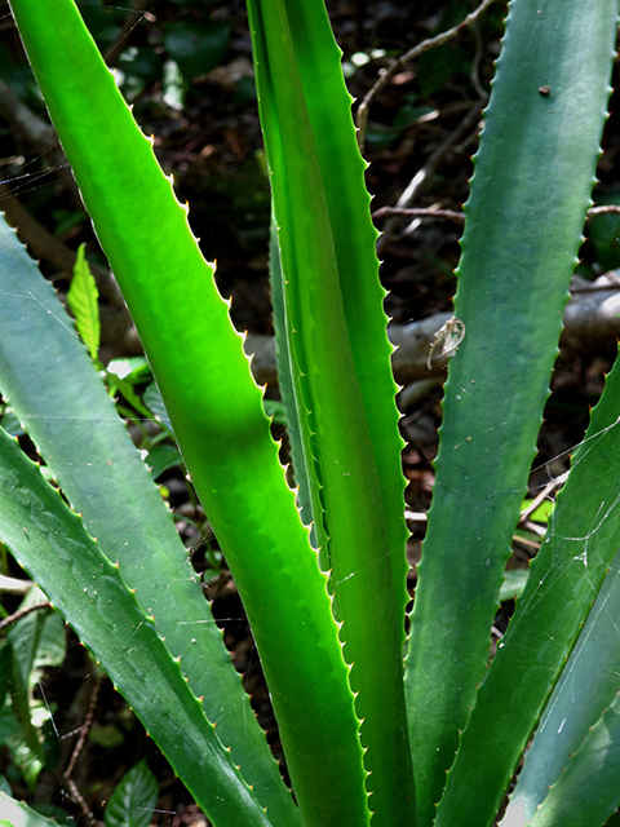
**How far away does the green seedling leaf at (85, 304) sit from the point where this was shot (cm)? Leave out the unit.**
107.5

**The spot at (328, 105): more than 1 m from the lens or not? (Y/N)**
N

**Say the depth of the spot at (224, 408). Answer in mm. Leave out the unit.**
715

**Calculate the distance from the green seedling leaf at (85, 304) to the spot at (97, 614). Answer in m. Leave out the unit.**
0.372

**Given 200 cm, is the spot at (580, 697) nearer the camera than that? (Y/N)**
Y

